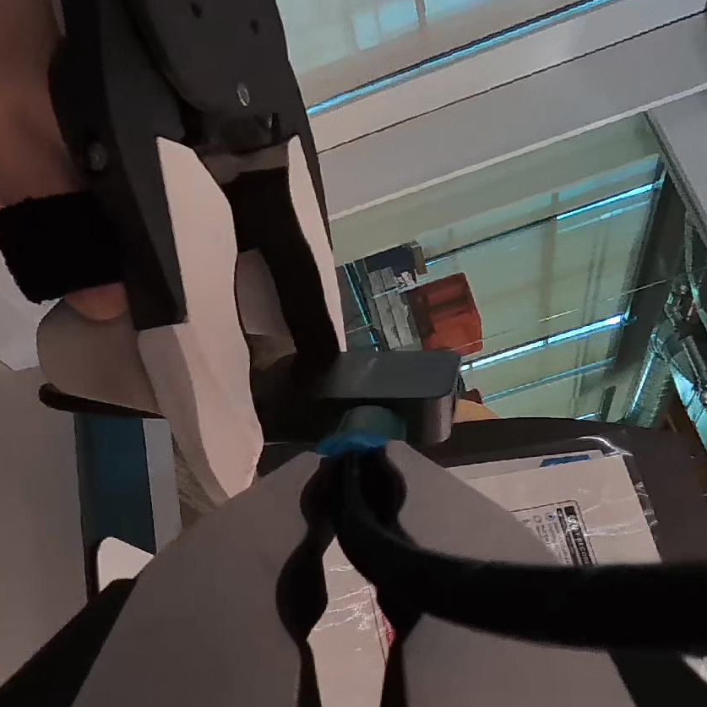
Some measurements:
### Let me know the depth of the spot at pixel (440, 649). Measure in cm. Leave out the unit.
7.7

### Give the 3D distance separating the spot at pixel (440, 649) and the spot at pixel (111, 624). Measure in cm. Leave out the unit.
4.2

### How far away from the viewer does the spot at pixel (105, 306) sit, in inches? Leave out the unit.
6.9

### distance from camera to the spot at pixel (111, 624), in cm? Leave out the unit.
8.1

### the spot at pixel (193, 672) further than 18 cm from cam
no

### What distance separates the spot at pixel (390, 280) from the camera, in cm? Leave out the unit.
401.4

